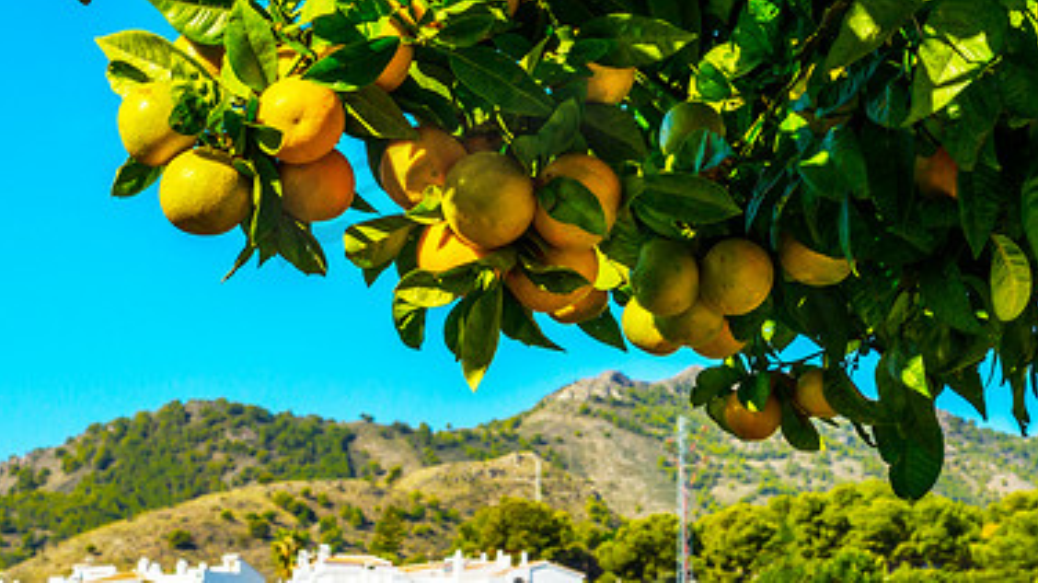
width of the citrus fruit located at (205, 194):
7 centimetres
width of the yellow orange located at (490, 200):
7 centimetres
width of the orange located at (589, 180):
7 centimetres
the yellow orange located at (490, 200) depth estimate:
128 centimetres
the orange located at (589, 180) camera range:
136 centimetres
distance between the yellow orange located at (490, 200) and the citrus fruit located at (205, 194):
21 centimetres
the citrus fruit located at (205, 194) depth:
125 centimetres
